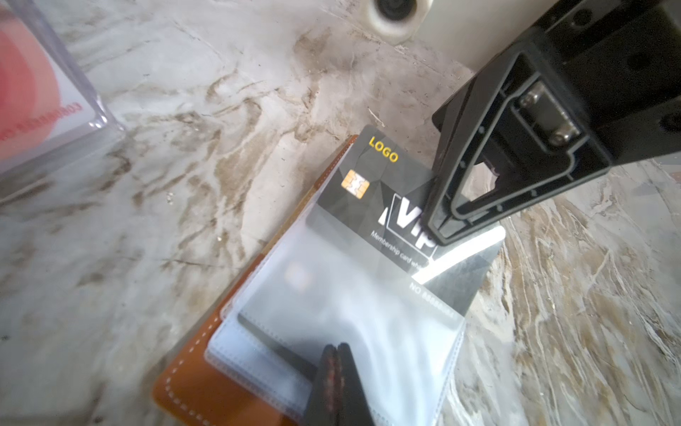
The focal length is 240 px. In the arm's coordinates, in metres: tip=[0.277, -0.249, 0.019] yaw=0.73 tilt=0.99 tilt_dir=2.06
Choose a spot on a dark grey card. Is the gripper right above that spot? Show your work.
Dark grey card: at (354, 212)
Spot straight below the gripper: (324, 362)
Gap right in the image ~ 0.004 m
Gap up in the image ~ 0.055 m
Image right, in the arm's axes = (cos(yaw), sin(yaw)) = (cos(0.73), sin(0.73)) = (0.745, 0.667)
Image up, in the arm's axes = (-sin(yaw), cos(yaw)) = (-0.667, 0.745)
Move = gap right * image right + gap up * image up = 0.004 * (0.745, 0.667) + 0.055 * (-0.667, 0.745) = (-0.034, 0.044) m
Target = tip + move = (0.277, -0.249) + (-0.034, 0.044) = (0.243, -0.205) m
Length of the move = sqrt((-0.034)**2 + 0.044**2) = 0.056 m
Lined up (within 0.02 m)? 0.056 >= 0.02, so no
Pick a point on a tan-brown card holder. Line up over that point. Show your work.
Tan-brown card holder: at (186, 387)
Spot straight below the gripper: (324, 362)
Gap right in the image ~ -0.051 m
Gap up in the image ~ -0.007 m
Image right, in the arm's axes = (cos(yaw), sin(yaw)) = (cos(0.73), sin(0.73)) = (0.745, 0.667)
Image up, in the arm's axes = (-sin(yaw), cos(yaw)) = (-0.667, 0.745)
Move = gap right * image right + gap up * image up = -0.051 * (0.745, 0.667) + (-0.007) * (-0.667, 0.745) = (-0.033, -0.039) m
Target = tip + move = (0.277, -0.249) + (-0.033, -0.039) = (0.244, -0.288) m
Length of the move = sqrt((-0.033)**2 + (-0.039)**2) = 0.051 m
Lined up to begin with (within 0.02 m)? 0.051 >= 0.02, so no
